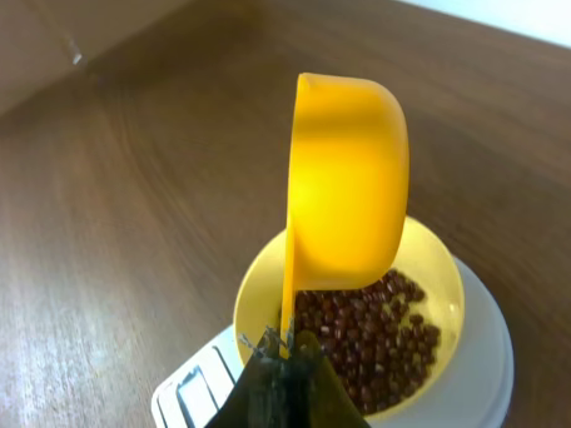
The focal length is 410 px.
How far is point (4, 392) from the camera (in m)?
0.347
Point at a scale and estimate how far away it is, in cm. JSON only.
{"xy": [466, 401], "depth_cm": 20.3}
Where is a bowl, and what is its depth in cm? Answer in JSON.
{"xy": [425, 260], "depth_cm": 22.8}
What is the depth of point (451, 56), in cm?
44.9
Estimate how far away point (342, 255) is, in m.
0.105
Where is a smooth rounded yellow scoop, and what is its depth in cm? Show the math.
Position in the image: (349, 153)
Endpoints: (288, 205), (405, 211)
Size in pixels = sqrt((405 - 288)^2 + (211 - 205)^2) = 117 px
True size ≈ 3.0 cm
Depth = focal length * true size / size in pixels = 410 * 3.0 / 117 = 10.5 cm
